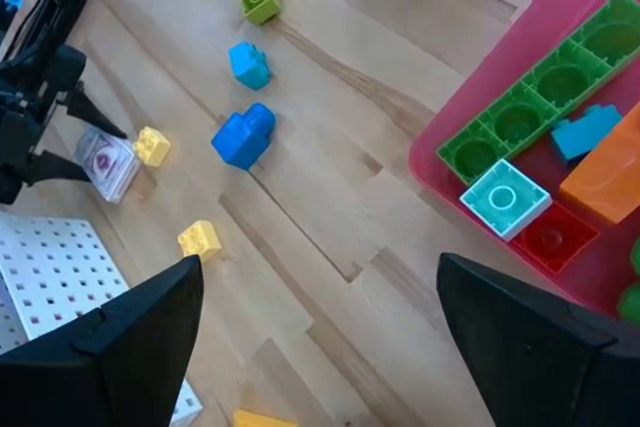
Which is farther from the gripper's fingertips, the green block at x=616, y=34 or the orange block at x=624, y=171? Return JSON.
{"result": "green block"}
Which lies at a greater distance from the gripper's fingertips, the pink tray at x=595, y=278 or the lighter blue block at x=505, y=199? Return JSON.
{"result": "pink tray"}
